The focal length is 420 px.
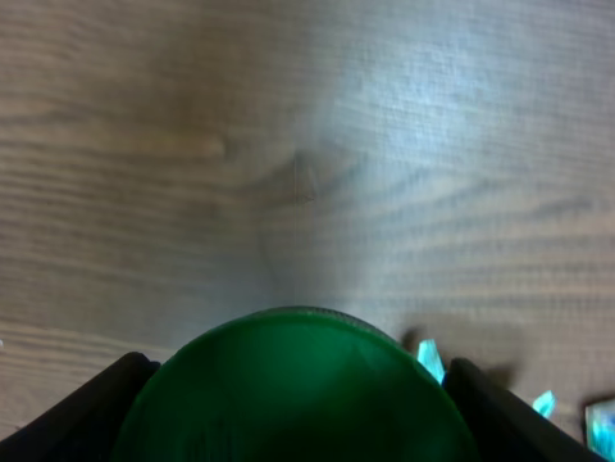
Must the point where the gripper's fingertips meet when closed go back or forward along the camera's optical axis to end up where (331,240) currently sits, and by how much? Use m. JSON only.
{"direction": "forward", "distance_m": 0.123}

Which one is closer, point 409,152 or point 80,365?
point 409,152

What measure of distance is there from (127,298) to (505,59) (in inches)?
8.91

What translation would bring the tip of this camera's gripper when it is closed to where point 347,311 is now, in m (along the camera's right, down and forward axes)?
(0.026, 0.010, 0.134)

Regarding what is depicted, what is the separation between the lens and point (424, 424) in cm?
7.1

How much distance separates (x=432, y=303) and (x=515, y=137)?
94 millimetres

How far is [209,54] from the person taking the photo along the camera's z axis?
0.634 ft

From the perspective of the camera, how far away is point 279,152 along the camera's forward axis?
206mm

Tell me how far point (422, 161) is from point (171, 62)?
0.130m

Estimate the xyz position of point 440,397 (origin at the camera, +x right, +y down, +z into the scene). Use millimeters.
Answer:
(23, 29, 72)

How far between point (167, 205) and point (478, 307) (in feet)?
0.573

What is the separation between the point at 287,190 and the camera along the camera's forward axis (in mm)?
211

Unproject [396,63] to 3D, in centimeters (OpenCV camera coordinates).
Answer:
(4.1, -7.8, 19.4)

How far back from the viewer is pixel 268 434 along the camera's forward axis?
0.233ft

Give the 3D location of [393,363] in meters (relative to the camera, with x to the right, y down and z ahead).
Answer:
(0.015, 0.024, 0.074)

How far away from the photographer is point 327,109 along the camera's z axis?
20.0 cm

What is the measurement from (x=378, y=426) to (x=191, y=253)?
0.550 feet

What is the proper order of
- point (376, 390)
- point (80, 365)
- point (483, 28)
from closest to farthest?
point (376, 390) → point (483, 28) → point (80, 365)

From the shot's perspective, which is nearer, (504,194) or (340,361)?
(340,361)

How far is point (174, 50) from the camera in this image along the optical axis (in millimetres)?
193

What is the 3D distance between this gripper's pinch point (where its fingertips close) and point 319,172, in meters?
0.130

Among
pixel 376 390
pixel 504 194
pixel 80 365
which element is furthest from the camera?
pixel 80 365

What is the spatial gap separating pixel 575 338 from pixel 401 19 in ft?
0.633

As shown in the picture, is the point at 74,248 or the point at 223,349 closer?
the point at 223,349

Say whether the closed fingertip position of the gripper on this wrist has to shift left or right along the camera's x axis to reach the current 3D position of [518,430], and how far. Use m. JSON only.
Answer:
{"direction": "right", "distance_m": 0.036}

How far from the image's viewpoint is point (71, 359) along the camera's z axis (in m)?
0.238

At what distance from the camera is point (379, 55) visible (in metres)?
0.193
